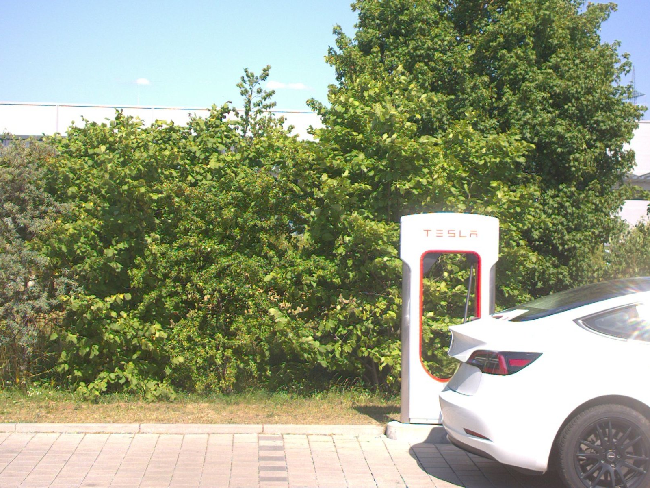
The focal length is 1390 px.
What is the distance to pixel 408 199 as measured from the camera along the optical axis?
13.5m

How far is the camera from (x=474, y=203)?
12.8 meters

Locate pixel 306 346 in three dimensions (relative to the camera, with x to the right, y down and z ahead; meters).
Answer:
(-0.18, 0.97, 13.36)

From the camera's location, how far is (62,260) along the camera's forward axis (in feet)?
43.0

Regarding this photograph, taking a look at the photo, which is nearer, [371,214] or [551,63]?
[371,214]

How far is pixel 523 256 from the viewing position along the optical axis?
44.6 ft

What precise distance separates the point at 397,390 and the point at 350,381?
0.88 metres

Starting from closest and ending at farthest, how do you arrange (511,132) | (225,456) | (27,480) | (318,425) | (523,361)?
(523,361), (27,480), (225,456), (318,425), (511,132)

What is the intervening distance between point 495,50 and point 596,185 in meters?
2.18

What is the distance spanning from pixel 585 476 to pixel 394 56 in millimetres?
8139

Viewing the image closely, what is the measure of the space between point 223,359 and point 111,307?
1.27 metres

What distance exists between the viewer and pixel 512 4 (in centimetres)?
1625

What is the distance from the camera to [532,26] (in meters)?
15.7

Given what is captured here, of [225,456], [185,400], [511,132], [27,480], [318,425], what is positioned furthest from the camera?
[511,132]

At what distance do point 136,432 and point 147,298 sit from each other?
107 inches

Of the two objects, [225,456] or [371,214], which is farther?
[371,214]

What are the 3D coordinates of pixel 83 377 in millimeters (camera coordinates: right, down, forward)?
(-2321, 1269, 13315)

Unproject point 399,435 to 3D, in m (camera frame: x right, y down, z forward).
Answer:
(0.60, 1.54, 11.26)

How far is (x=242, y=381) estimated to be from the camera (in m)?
13.3

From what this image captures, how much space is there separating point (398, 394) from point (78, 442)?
3.85m

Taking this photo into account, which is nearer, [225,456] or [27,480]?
[27,480]

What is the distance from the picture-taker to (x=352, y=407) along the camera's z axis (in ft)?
43.0

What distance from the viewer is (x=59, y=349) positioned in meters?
13.9
